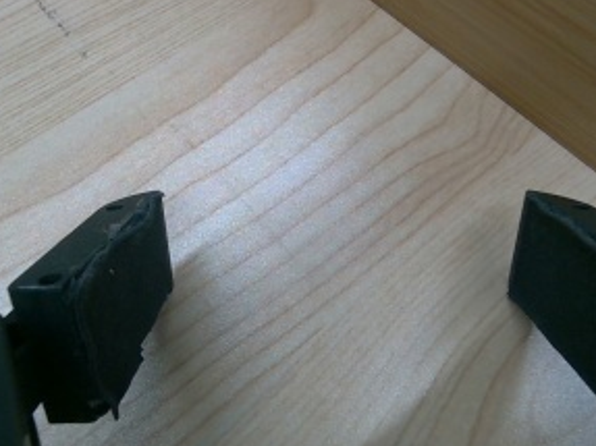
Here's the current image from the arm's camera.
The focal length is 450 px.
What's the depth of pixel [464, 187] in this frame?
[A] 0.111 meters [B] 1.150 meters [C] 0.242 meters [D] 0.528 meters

A

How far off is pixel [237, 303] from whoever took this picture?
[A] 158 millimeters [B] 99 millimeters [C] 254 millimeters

B

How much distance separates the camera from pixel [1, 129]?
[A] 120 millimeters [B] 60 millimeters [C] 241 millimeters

A

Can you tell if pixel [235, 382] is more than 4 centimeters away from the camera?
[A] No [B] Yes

B

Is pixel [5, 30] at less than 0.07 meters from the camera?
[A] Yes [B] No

B

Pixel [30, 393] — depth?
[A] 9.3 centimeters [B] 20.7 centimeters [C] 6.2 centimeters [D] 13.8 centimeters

C

